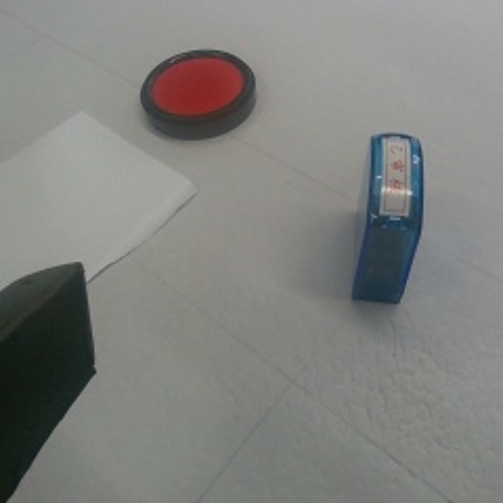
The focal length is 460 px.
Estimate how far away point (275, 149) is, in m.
0.25
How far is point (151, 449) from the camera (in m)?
0.17
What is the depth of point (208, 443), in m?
0.17
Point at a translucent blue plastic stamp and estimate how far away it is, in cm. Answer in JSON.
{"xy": [390, 206], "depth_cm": 15.8}
